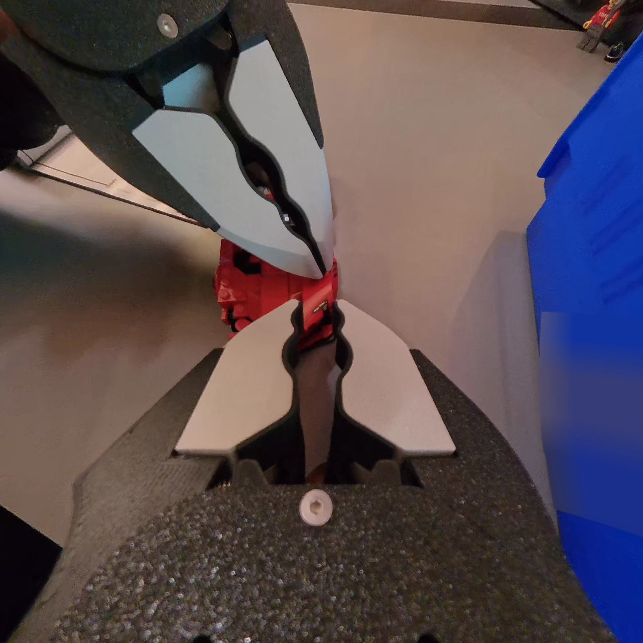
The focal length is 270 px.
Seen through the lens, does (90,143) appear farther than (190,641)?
Yes

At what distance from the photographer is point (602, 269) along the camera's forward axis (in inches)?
4.31

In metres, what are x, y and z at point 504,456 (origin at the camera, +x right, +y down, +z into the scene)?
(0.043, 0.031, 0.063)

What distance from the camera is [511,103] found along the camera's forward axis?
0.803ft

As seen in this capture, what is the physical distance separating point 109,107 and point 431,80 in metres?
0.301

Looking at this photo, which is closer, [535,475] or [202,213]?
[202,213]

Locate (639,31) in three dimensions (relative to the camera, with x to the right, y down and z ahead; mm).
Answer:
(292, -266, 248)

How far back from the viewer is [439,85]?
0.859 ft

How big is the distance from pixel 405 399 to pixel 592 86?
0.369 metres

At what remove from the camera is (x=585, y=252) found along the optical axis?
12.1 centimetres

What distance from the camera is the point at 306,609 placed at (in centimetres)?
3.9

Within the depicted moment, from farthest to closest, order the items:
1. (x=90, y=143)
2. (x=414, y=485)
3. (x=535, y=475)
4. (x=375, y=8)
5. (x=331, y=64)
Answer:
(x=375, y=8), (x=331, y=64), (x=535, y=475), (x=90, y=143), (x=414, y=485)

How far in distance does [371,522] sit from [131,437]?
0.058m

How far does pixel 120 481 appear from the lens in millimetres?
57

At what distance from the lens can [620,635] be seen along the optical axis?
3.35 inches

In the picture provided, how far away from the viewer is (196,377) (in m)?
0.083

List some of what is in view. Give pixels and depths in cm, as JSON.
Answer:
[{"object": "red lego car", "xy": [264, 292], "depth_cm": 15.0}, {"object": "flat sheet", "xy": [80, 167], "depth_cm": 23.8}]

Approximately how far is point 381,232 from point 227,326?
12.5 centimetres
